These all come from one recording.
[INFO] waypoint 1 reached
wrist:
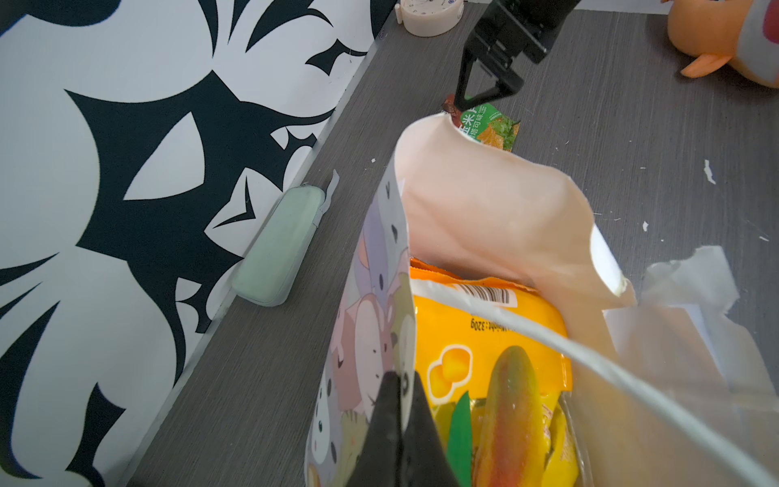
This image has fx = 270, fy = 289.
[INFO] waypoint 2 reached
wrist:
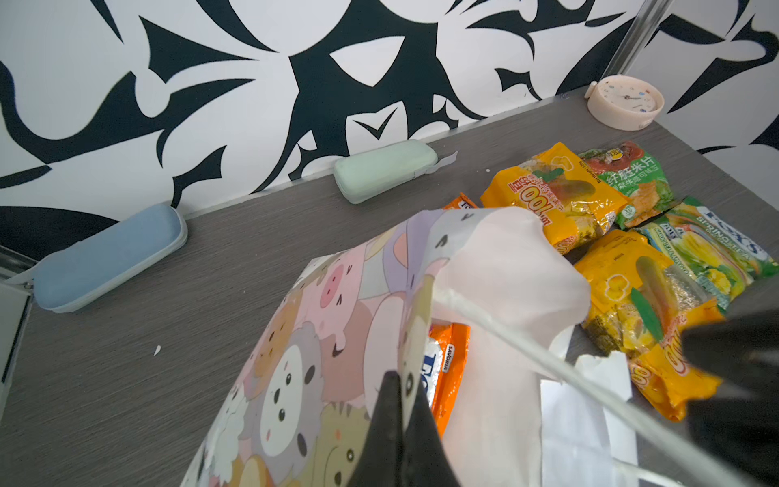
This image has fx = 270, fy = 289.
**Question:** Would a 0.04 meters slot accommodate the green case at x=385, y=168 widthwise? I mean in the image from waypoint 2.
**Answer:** No

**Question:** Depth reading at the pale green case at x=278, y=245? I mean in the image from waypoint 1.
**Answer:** 0.385 meters

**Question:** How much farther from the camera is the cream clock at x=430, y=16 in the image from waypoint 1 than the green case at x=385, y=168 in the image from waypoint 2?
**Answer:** 0.069 meters

